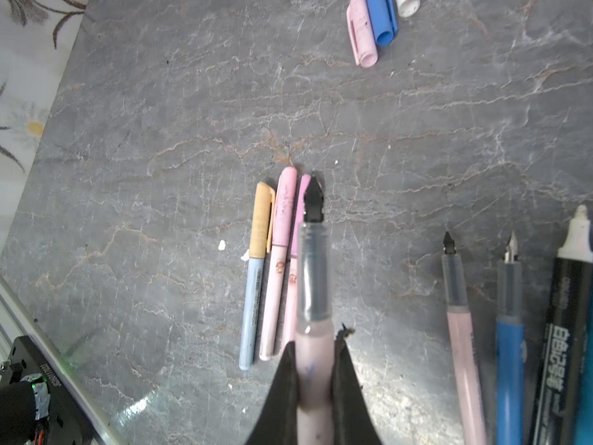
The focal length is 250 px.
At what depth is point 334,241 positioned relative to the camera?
185 mm

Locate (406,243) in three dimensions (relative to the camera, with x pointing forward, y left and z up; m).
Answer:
(0.162, -0.072, -0.013)

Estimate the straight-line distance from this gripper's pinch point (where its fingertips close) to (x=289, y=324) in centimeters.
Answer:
9.6

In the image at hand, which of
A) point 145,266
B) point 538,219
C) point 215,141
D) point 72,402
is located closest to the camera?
point 538,219

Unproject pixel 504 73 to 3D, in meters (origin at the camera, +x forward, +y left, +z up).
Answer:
(0.147, -0.130, 0.087)

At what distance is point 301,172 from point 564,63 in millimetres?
174

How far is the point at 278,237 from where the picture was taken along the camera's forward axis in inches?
7.62

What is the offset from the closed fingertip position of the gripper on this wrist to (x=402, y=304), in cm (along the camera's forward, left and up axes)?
(6.2, -6.2, -0.1)

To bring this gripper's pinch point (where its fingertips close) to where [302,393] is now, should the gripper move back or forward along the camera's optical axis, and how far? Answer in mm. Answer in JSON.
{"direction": "back", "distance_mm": 21}

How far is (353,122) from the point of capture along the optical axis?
190 millimetres

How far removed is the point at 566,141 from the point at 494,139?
34 mm

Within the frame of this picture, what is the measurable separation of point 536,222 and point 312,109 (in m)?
0.168

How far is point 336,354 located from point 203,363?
0.609 ft

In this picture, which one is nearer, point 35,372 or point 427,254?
point 427,254

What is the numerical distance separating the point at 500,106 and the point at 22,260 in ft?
2.073

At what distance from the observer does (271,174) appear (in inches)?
8.63

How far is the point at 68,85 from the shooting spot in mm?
436

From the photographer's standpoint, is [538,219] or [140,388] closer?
[538,219]

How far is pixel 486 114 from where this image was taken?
14.9 centimetres

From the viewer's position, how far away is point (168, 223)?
274 mm

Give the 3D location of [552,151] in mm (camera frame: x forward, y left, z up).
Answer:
(132, -144, 37)

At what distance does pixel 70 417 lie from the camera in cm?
28.9

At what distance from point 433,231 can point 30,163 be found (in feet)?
2.082

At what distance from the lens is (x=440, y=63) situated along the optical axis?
0.542ft

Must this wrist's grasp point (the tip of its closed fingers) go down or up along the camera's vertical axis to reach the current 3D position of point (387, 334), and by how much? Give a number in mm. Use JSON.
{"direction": "down", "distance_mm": 19}

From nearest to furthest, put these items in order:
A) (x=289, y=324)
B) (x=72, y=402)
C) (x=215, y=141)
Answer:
(x=289, y=324) → (x=215, y=141) → (x=72, y=402)
